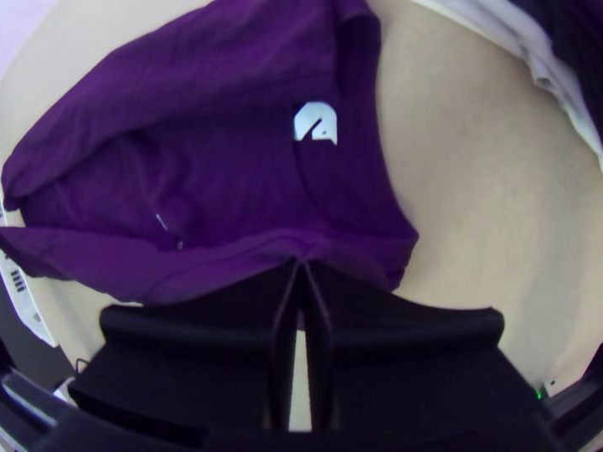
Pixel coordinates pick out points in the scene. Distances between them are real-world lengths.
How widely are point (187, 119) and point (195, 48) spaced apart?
59 mm

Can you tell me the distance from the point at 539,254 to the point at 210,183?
293 mm

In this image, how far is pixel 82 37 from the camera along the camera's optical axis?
22.3cm

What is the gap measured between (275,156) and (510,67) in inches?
7.83

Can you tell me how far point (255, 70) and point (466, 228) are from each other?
0.647ft

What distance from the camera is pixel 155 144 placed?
22.9 cm

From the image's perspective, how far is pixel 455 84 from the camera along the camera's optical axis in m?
0.17

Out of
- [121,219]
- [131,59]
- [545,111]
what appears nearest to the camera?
[545,111]

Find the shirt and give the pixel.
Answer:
(219, 176)

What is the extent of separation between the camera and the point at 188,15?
0.570ft

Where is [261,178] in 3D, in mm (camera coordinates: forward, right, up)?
(214, -30, 35)

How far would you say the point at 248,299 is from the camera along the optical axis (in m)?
0.06

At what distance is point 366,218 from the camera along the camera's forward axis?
0.20 metres

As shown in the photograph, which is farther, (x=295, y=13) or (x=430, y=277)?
(x=430, y=277)

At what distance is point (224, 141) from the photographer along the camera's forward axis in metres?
0.22

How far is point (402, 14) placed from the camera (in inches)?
6.25

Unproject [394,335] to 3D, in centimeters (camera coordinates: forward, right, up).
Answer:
(3.9, 1.3, -1.6)

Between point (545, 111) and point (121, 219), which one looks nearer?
point (545, 111)
